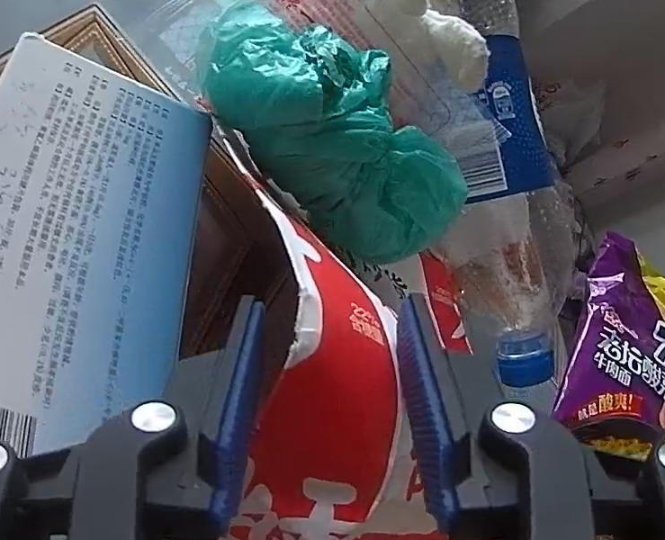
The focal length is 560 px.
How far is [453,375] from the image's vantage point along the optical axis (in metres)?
0.095

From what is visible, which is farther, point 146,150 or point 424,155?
point 424,155

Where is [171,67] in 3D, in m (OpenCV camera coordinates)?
(-0.068, -0.083, 0.213)

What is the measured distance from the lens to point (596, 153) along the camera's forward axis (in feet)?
5.125

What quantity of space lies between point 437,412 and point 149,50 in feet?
0.620

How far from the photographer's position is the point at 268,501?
10.7 cm

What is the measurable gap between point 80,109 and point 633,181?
66.96 inches

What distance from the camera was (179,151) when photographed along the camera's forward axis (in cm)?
16.5

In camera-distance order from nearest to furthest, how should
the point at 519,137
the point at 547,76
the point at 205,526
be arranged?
1. the point at 205,526
2. the point at 519,137
3. the point at 547,76

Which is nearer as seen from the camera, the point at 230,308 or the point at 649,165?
the point at 230,308

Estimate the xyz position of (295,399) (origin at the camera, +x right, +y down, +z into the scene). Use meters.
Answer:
(-0.007, 0.025, 0.105)

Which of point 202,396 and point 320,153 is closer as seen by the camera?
point 202,396

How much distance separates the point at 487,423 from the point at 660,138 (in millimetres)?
1665

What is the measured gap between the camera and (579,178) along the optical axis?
159.3 cm

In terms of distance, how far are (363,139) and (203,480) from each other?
119mm

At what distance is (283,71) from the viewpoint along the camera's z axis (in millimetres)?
152

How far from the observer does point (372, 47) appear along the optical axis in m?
0.205

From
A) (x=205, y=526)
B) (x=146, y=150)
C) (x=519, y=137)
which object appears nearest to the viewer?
(x=205, y=526)

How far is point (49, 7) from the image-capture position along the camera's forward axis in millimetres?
178

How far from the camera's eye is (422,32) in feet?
0.643

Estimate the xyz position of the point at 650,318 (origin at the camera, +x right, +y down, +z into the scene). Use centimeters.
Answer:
(20.5, 3.8, 31.8)

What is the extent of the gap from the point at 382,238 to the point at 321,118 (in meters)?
0.050

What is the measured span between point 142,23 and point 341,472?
0.194 meters
